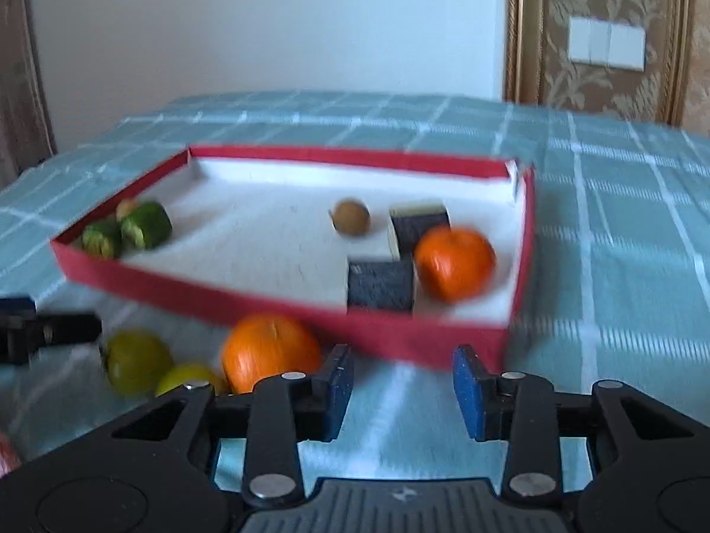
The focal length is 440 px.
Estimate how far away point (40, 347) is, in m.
0.147
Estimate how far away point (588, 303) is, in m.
0.241
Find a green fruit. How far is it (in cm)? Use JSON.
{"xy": [139, 358], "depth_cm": 17.1}
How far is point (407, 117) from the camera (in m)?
0.554
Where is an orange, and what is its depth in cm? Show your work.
Location: (455, 262)
Endpoints: (446, 226), (465, 299)
Size in pixels = √((465 - 446)² + (299 - 226)²) = 75 px
Real size ≈ 4.1 cm
Distance from the camera = focal length · real size / size in pixels = 440 · 4.1 / 75 = 24.1 cm
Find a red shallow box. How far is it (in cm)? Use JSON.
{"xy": [254, 243], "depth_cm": 29.7}
